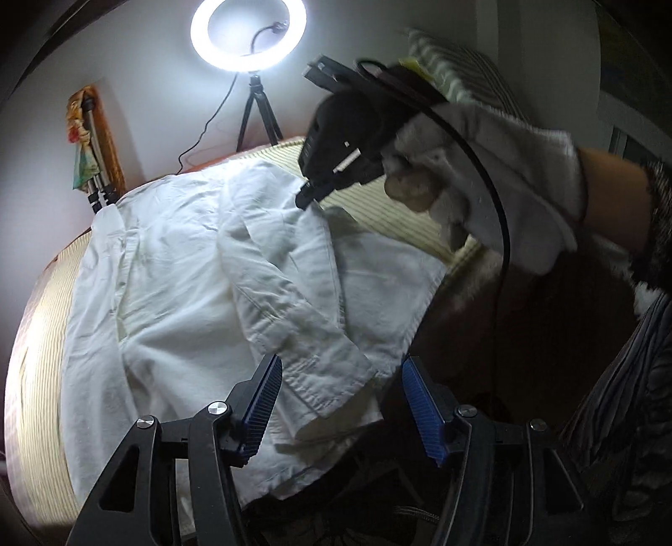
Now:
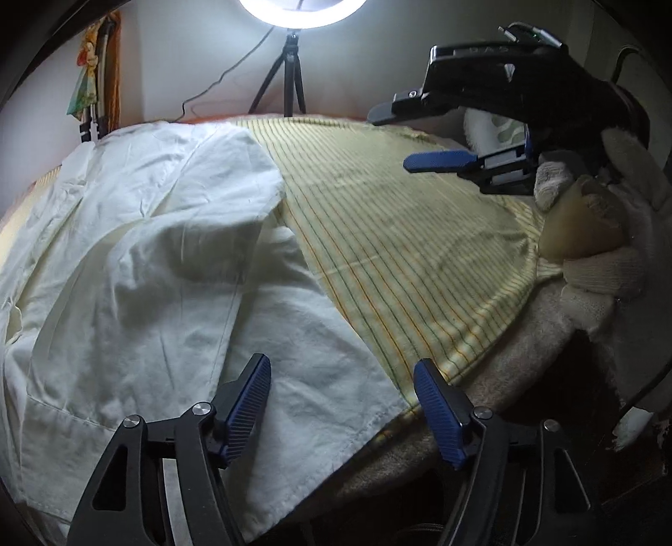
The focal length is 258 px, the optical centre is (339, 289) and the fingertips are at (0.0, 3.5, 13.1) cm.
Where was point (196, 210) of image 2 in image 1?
[263, 217]
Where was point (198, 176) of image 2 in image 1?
[246, 195]
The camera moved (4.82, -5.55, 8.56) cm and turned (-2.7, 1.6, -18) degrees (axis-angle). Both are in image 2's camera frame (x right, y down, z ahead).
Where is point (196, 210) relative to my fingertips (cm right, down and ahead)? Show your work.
Match in image 1: (263, 217)
Lens distortion: too large to triangulate
Depth ~ 15.1 cm
Right of the camera ~ -9.8 cm
Down from the camera ~ -5.5 cm
From the fingertips = (right, down, depth) - fingertips = (-9.8, -5.5, 15.1) - (0.0, 3.5, 13.1) = (-9.8, -9.0, 2.0) cm
Between the fingers? no
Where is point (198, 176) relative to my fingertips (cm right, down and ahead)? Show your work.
Match in image 1: (246, 195)
Lens distortion: too large to triangulate
Depth ~ 19.4 cm
Right of the camera ~ -12.9 cm
Down from the camera ~ -10.4 cm
From the fingertips = (right, down, depth) - fingertips = (-12.9, -10.4, 19.4) - (0.0, 3.5, 13.1) = (-12.9, -13.9, 6.3) cm
Between the fingers? no
